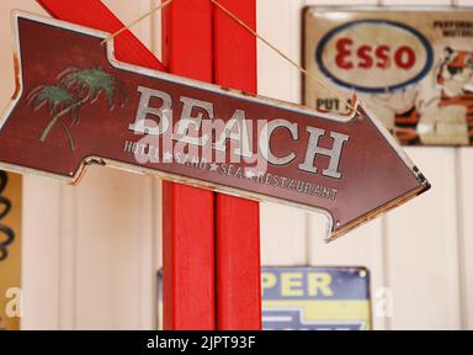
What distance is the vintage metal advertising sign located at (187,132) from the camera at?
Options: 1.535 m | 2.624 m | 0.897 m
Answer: 0.897 m
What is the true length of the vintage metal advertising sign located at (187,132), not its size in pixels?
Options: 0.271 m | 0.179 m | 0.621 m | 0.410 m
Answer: 0.410 m
